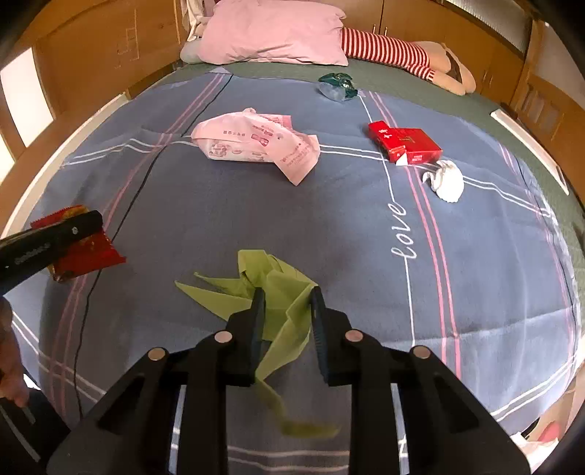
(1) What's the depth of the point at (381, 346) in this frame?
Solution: 0.07 m
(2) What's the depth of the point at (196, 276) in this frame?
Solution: 0.17 m
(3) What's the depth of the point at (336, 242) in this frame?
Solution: 0.19 m
